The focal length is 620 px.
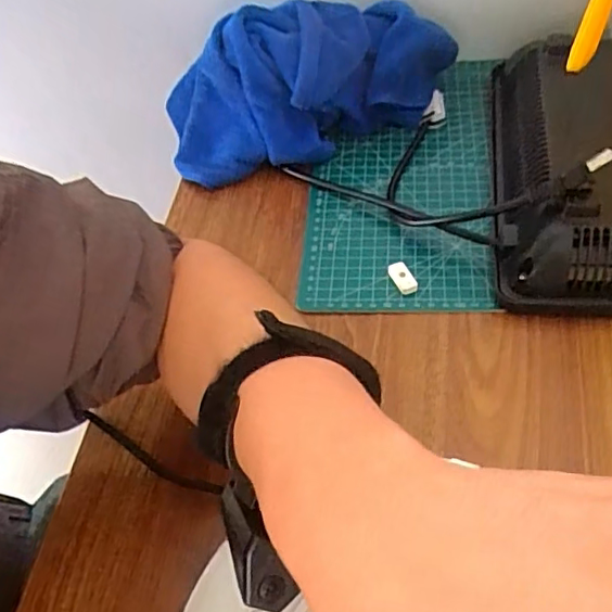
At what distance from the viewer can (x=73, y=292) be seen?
0.911 ft

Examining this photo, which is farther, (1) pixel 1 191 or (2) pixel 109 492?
(2) pixel 109 492

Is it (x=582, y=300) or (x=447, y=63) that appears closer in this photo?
(x=582, y=300)

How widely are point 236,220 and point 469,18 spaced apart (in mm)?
383

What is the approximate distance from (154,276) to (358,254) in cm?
18.9

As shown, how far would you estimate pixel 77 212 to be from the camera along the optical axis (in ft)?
1.001

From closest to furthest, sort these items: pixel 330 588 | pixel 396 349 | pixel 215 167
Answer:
pixel 330 588, pixel 396 349, pixel 215 167

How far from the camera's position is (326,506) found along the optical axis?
170 mm

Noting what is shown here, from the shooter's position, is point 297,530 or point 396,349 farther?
point 396,349

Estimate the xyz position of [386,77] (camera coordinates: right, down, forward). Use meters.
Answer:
(0.067, -0.183, 0.513)

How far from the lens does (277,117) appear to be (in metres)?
0.518

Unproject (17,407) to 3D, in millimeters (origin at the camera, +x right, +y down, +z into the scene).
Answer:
(-129, 47, 292)

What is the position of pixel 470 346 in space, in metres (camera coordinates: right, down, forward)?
(0.110, 0.027, 0.402)

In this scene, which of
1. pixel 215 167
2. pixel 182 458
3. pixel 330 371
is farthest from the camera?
pixel 215 167

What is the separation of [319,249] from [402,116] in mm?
151

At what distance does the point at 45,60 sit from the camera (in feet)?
2.449

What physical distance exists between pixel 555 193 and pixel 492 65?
0.803ft

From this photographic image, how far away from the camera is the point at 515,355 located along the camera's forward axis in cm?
38.8

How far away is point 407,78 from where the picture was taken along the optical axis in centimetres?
52.5

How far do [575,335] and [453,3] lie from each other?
43.0 cm

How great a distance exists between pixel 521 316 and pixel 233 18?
310 millimetres

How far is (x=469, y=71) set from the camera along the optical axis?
59.1 cm

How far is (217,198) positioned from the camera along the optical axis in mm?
530
